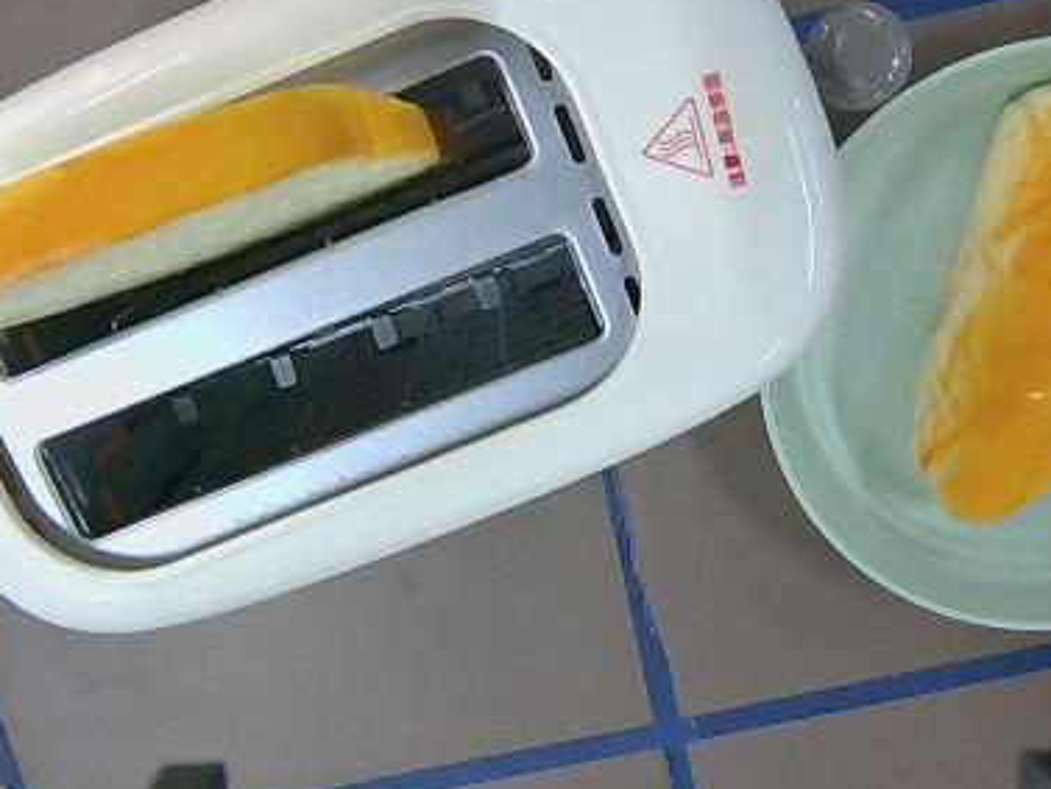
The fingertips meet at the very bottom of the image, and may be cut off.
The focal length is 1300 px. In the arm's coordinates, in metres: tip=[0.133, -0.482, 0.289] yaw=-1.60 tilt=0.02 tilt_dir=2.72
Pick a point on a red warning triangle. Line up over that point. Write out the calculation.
Red warning triangle: pixel (684, 143)
Spot straight below the gripper: (577, 489)
Offset right in the image ~ 0.023 m
Offset up in the image ~ 0.078 m
Image right, in the arm's axes = (cos(yaw), sin(yaw)) = (cos(-1.60), sin(-1.60)) = (-0.029, -1.000)
Image up, in the arm's axes = (-sin(yaw), cos(yaw)) = (1.000, -0.029)
Move = offset right * image right + offset up * image up = 0.023 * (-0.029, -1.000) + 0.078 * (1.000, -0.029) = (0.077, -0.025) m
Target = tip + move = (0.133, -0.482) + (0.077, -0.025) = (0.210, -0.507) m
Length of the move = sqrt(0.077**2 + (-0.025)**2) = 0.081 m
Lined up before moving (within 0.02 m)? 0.081 >= 0.02, so no
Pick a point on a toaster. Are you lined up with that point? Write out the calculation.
Toaster: pixel (358, 291)
Spot straight below the gripper: (577, 489)
Offset right in the image ~ -0.048 m
Offset up in the image ~ 0.047 m
Image right, in the arm's axes = (cos(yaw), sin(yaw)) = (cos(-1.60), sin(-1.60)) = (-0.029, -1.000)
Image up, in the arm's axes = (-sin(yaw), cos(yaw)) = (1.000, -0.029)
Move = offset right * image right + offset up * image up = -0.048 * (-0.029, -1.000) + 0.047 * (1.000, -0.029) = (0.048, 0.047) m
Target = tip + move = (0.133, -0.482) + (0.048, 0.047) = (0.181, -0.435) m
Length of the move = sqrt(0.048**2 + 0.047**2) = 0.067 m
Lined up (within 0.02 m)? 0.067 >= 0.02, so no
